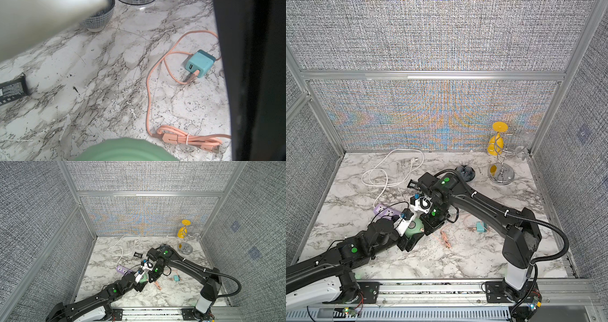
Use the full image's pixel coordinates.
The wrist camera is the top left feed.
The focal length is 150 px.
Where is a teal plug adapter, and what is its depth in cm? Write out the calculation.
Pixel: (199, 64)
Edge pixels: (189, 56), (209, 69)
Size in the image = √((209 - 189)² + (69 - 56)²) = 24 px
Real size ≈ 4.5 cm
Distance = focal length · real size / size in the image = 150 · 4.5 / 24 = 28.1 cm
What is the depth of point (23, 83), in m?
0.29
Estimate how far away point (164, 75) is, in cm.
31.4
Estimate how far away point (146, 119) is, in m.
0.26
